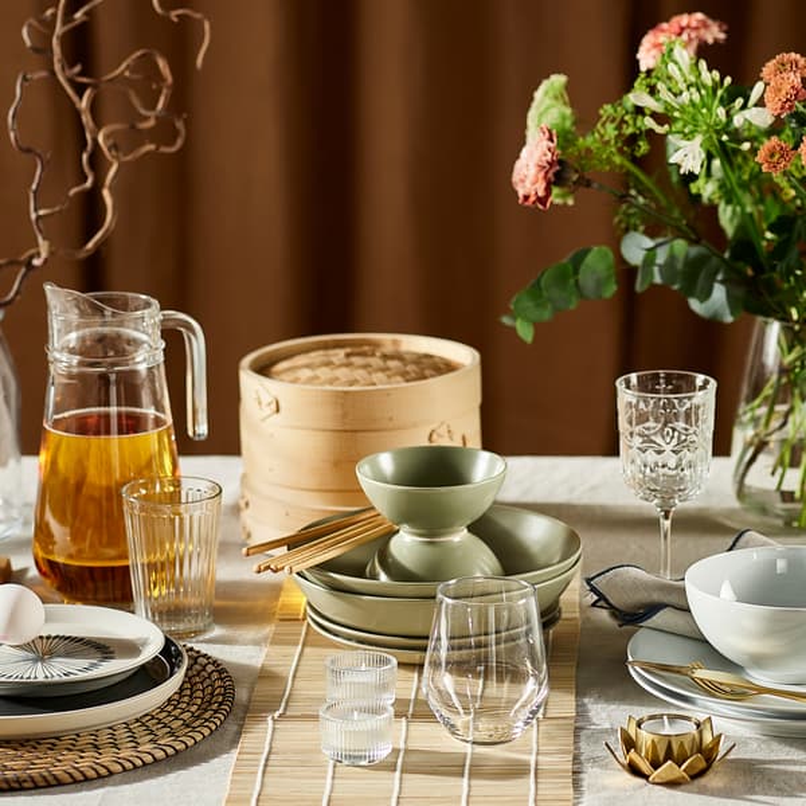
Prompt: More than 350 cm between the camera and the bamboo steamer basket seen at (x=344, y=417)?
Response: No.

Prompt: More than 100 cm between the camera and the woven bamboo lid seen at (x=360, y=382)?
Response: Yes.

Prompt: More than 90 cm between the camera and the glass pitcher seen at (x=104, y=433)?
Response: Yes.

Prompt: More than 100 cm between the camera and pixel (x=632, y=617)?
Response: Yes.

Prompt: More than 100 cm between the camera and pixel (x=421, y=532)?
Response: Yes.

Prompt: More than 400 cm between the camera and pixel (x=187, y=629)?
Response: No.

